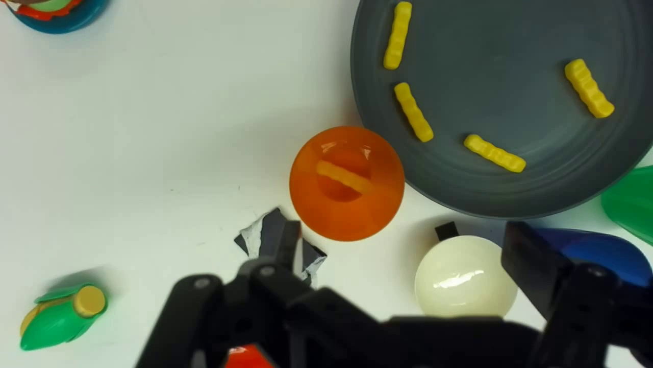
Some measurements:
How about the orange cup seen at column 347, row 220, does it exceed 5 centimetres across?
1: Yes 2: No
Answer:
1
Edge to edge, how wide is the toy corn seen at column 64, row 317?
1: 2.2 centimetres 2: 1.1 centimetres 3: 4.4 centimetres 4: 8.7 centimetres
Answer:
3
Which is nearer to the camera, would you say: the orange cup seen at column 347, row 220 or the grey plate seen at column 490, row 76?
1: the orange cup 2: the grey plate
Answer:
1
